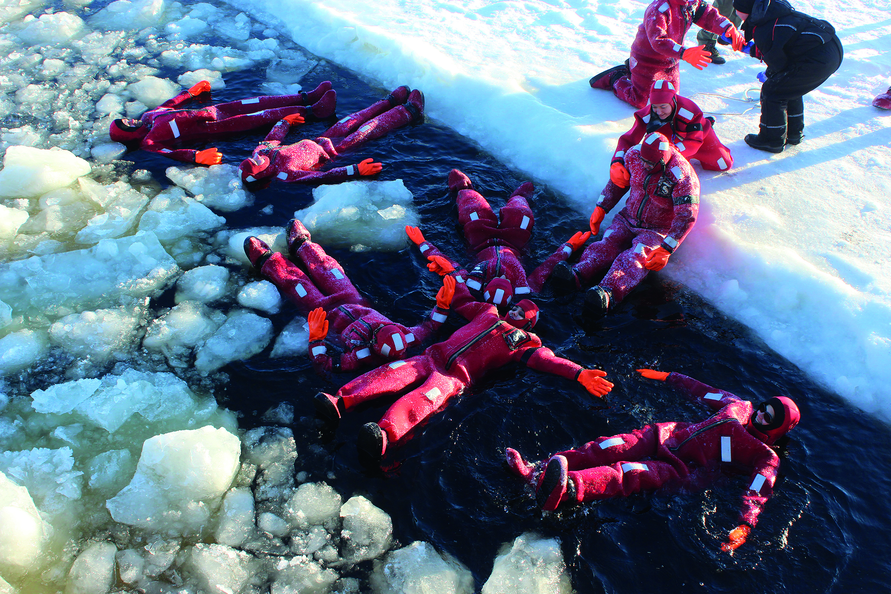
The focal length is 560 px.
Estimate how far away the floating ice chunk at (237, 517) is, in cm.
368.8
